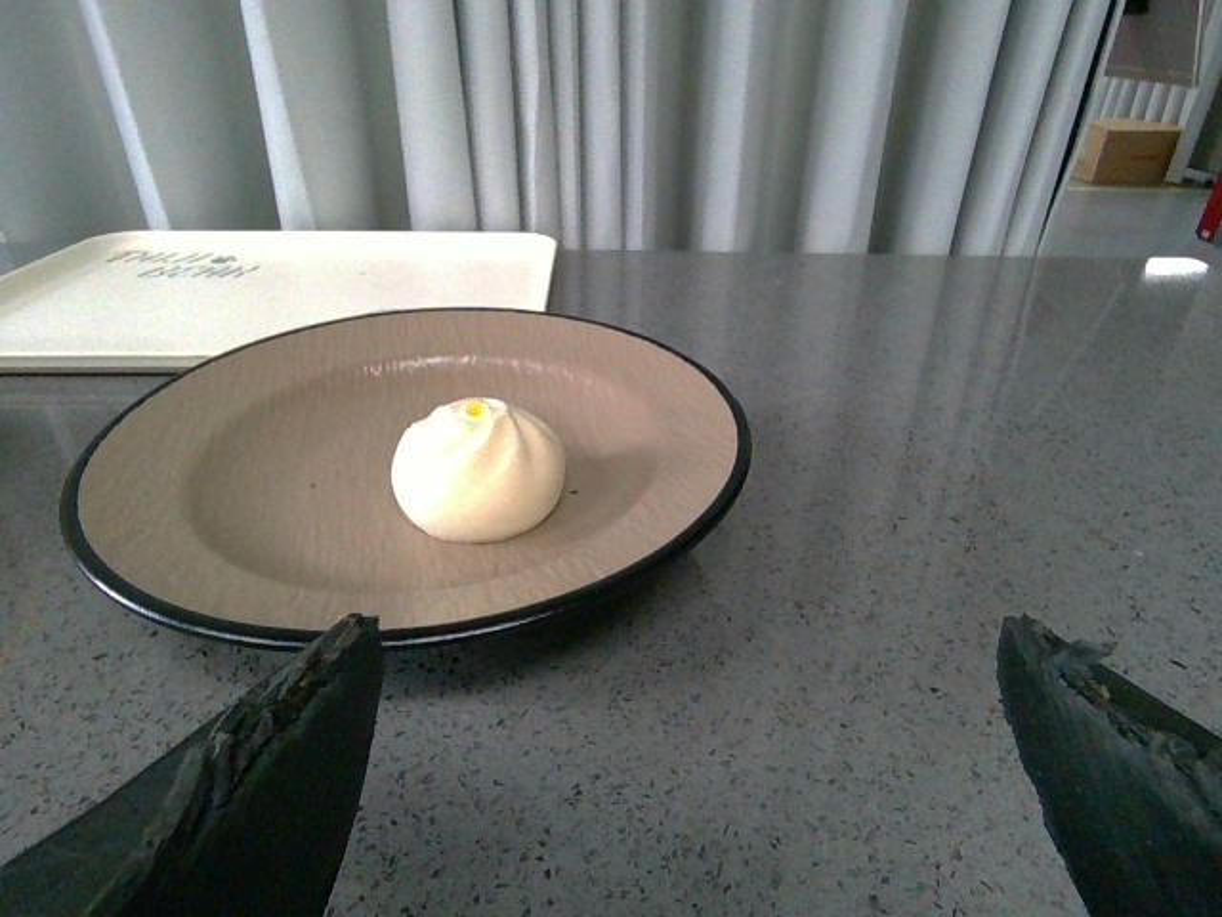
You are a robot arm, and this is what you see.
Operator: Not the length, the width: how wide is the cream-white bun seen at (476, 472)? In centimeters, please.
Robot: roughly 6 centimeters
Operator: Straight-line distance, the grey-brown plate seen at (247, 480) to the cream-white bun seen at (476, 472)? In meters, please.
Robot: roughly 0.09 meters
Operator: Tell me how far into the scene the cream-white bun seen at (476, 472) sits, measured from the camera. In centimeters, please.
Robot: roughly 24 centimeters
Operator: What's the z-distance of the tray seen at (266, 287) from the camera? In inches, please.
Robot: roughly 22 inches
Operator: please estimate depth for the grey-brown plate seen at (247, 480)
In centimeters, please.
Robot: roughly 27 centimeters
